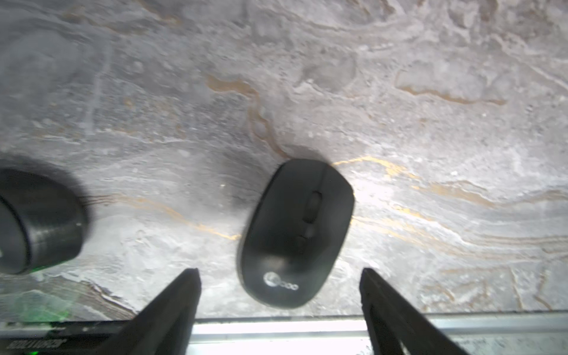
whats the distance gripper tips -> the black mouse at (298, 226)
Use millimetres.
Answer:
approximately 29 millimetres
